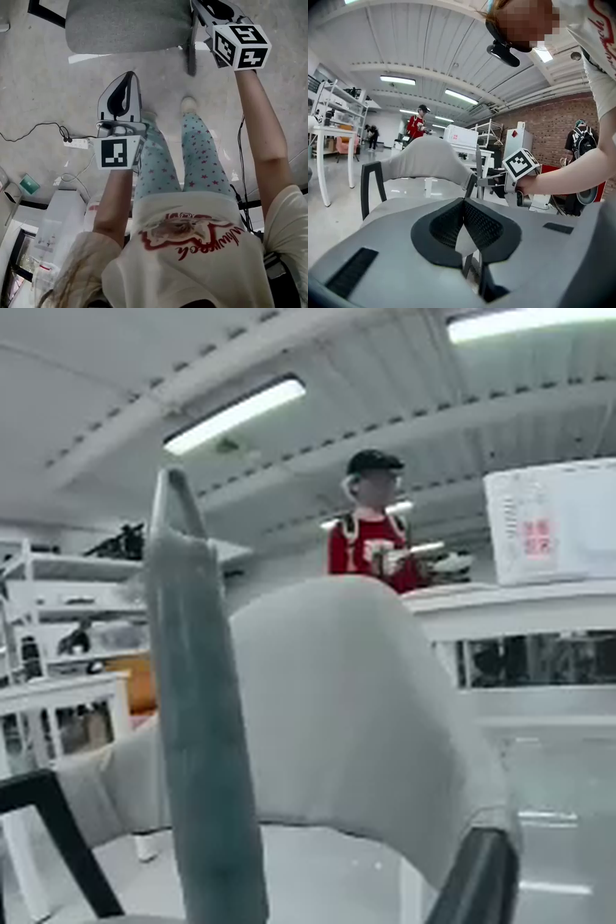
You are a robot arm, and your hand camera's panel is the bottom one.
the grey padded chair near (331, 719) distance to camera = 0.40 m
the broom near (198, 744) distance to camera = 0.09 m
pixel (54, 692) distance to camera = 1.21 m
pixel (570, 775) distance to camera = 1.98 m
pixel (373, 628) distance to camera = 0.39 m
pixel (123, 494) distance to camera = 4.61 m
